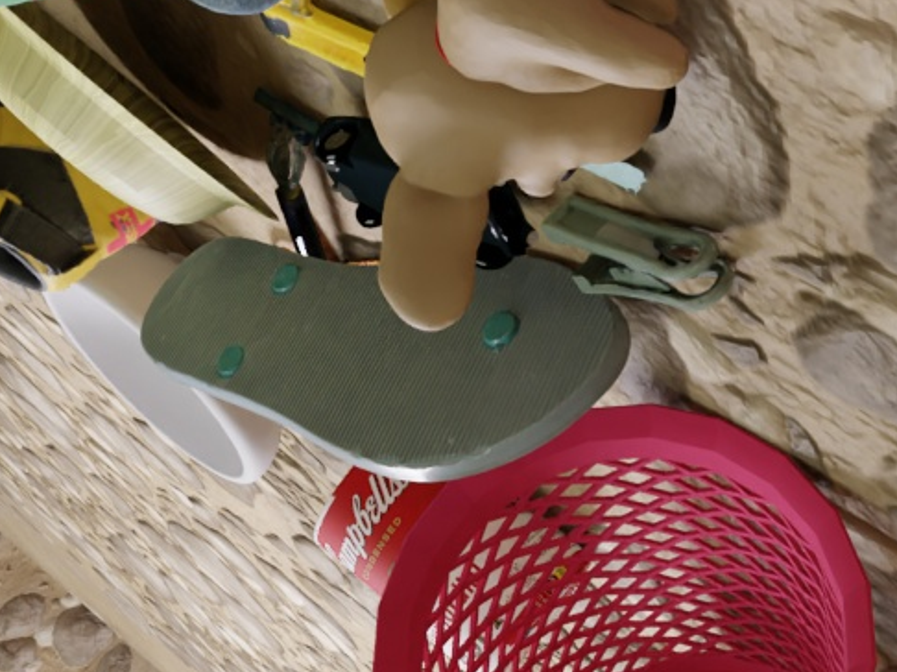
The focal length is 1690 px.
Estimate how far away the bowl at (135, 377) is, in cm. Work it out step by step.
Opposite edges: (110, 256), (250, 484)
True span across the line of sight ≈ 15.8 cm
Span in the image = √((250 - 110)² + (484 - 256)²) = 268 px
Distance = focal length × true span / span in the image = 1690 × 15.8 / 268 = 99.6 cm
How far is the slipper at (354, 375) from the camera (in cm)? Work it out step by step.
Opposite edges: (140, 335), (625, 366)
True span across the line of sight ≈ 20.2 cm
Span in the image = √((625 - 140)² + (366 - 335)²) = 486 px
Distance = focal length × true span / span in the image = 1690 × 20.2 / 486 = 70.2 cm
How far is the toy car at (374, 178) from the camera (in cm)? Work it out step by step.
Opposite edges: (311, 144), (529, 244)
True span across the line of sight ≈ 9.1 cm
Span in the image = √((529 - 311)² + (244 - 144)²) = 240 px
Distance = focal length × true span / span in the image = 1690 × 9.1 / 240 = 64.1 cm
